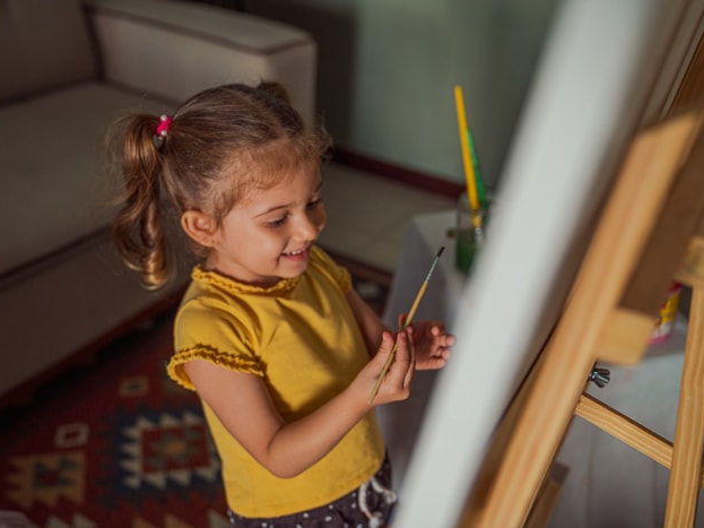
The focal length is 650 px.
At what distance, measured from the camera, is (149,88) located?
1979 mm

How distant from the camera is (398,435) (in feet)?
4.00

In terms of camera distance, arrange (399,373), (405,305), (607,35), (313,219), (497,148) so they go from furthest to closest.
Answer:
(497,148)
(405,305)
(313,219)
(399,373)
(607,35)

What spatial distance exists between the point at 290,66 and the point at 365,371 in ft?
4.54

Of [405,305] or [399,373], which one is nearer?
[399,373]

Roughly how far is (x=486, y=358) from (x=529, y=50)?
2.03m

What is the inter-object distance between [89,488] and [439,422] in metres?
1.20

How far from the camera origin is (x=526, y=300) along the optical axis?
29 cm

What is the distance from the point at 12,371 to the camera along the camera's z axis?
4.56 ft

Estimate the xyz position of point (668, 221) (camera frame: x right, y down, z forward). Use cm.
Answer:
(19, -3, 38)

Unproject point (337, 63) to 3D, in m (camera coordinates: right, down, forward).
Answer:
(-0.06, -0.76, 2.50)

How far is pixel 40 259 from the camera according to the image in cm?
138

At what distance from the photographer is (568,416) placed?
1.29 ft

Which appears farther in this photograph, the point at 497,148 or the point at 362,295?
the point at 497,148

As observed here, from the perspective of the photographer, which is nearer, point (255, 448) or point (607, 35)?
point (607, 35)

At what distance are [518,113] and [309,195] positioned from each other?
1.64 m

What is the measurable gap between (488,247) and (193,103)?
0.61m

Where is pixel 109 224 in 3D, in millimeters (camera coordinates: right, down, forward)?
(-541, -88, 1467)

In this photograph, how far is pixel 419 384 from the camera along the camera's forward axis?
1.19m

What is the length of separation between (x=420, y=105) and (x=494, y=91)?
0.94 ft

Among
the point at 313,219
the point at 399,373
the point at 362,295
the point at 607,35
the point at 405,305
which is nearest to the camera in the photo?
the point at 607,35

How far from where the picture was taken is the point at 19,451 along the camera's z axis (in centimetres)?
138

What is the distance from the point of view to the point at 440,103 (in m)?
2.34
